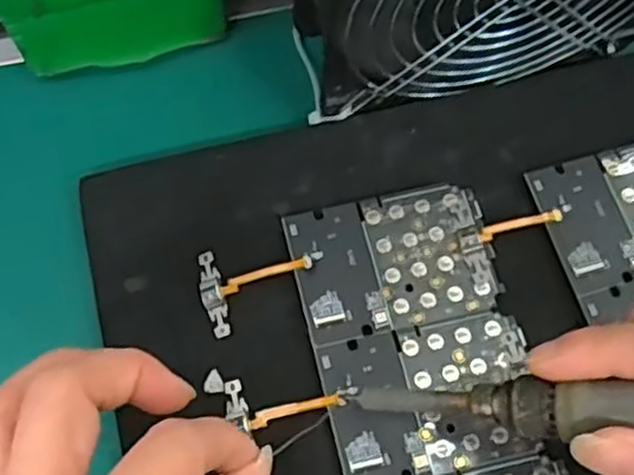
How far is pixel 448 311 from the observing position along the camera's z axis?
0.291 m

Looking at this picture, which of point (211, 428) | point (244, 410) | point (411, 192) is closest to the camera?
point (211, 428)

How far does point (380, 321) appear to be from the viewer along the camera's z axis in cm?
28.9

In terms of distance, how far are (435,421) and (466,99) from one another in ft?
0.476

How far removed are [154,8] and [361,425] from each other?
19.2 cm

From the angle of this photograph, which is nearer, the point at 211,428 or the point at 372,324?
the point at 211,428

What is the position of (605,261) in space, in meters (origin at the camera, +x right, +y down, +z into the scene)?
(0.116, 0.010, 0.301)

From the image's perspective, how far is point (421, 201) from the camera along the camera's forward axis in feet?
1.004

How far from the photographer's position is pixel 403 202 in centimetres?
30.6

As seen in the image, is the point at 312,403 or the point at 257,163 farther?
the point at 257,163

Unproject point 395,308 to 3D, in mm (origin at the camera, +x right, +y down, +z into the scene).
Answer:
(31, 28, 291)

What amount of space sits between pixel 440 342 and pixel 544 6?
0.447 ft

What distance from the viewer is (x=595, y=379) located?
0.219 meters

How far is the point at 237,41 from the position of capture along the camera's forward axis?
344mm

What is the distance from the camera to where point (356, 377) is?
0.923 feet

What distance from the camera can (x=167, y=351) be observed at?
28.5 centimetres

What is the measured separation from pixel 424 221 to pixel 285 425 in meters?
0.100

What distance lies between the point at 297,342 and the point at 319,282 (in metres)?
0.026

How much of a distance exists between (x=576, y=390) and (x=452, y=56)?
144mm

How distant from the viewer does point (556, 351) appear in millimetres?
225

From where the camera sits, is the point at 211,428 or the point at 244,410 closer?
the point at 211,428

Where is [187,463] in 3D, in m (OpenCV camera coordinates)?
(-0.034, 0.060, 0.191)

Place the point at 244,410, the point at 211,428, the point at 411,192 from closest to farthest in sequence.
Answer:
the point at 211,428 → the point at 244,410 → the point at 411,192
